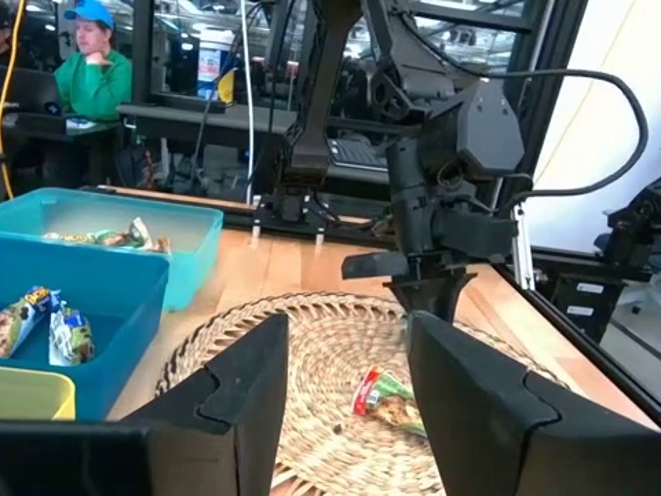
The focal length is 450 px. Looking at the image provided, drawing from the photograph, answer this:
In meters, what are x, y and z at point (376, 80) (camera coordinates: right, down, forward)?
(0.045, -0.167, 0.450)

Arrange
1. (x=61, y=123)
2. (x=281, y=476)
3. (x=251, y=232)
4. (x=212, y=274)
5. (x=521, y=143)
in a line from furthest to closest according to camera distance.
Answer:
(x=61, y=123), (x=251, y=232), (x=212, y=274), (x=521, y=143), (x=281, y=476)

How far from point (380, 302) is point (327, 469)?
0.932 ft

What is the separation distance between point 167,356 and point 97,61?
2.23m

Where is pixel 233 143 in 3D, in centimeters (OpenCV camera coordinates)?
(-23.6, -25.2, 106.7)

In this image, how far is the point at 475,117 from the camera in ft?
1.23

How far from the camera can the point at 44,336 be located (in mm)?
381

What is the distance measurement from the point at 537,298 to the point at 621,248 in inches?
10.59

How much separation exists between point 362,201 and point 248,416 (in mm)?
1067

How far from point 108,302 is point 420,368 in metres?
0.42

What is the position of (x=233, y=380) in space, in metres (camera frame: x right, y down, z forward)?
(-0.015, 0.020, 0.067)

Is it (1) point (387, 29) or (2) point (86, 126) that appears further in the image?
(2) point (86, 126)

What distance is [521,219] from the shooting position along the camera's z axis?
30.40 inches

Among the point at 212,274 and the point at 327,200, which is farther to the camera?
the point at 327,200

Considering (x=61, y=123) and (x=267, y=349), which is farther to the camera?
(x=61, y=123)

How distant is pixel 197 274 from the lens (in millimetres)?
490

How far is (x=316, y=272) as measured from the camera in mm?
639

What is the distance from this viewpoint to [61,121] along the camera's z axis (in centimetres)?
187.0

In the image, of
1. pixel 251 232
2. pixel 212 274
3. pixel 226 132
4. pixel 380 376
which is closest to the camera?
pixel 380 376

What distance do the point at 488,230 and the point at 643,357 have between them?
263.9 centimetres

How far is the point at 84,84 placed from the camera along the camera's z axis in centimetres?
211.3

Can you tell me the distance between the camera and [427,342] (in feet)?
0.30

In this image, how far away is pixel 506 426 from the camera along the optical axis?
6.3cm
